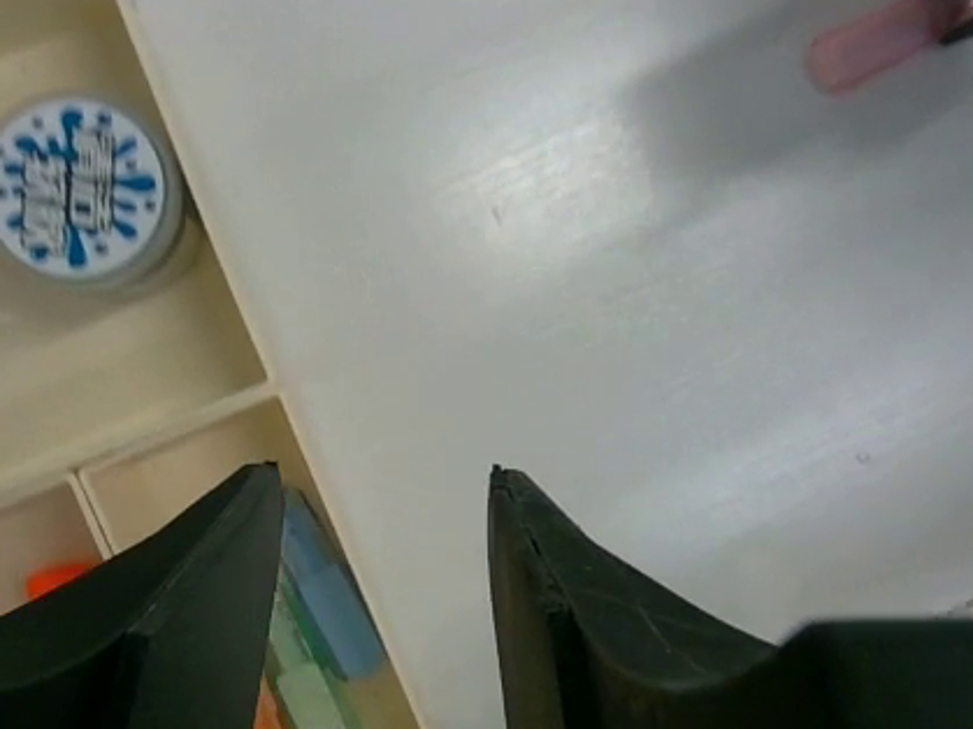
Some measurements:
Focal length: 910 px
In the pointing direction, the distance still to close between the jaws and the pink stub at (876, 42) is 27 centimeters.
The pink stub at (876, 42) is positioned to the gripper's right.
